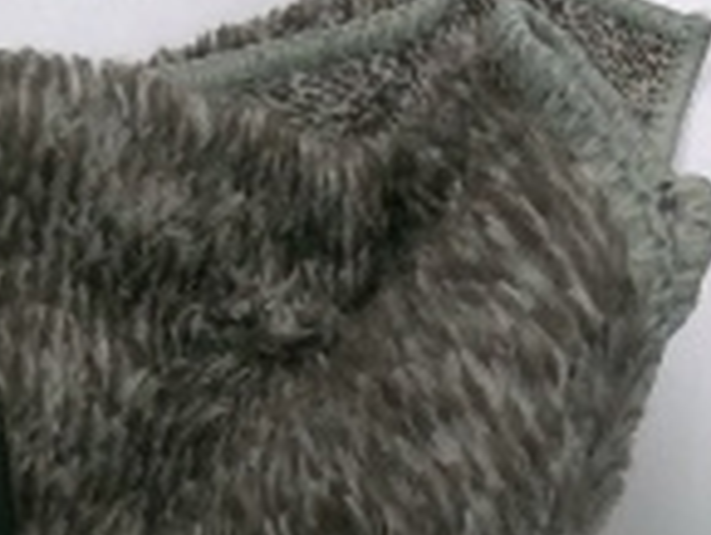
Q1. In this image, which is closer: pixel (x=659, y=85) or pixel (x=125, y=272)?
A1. Pixel (x=125, y=272)

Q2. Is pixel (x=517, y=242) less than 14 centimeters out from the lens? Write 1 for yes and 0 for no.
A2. 1

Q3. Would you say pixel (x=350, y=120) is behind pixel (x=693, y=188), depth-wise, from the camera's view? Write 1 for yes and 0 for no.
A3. 1

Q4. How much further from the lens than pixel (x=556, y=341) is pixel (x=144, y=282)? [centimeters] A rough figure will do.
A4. 3 centimeters

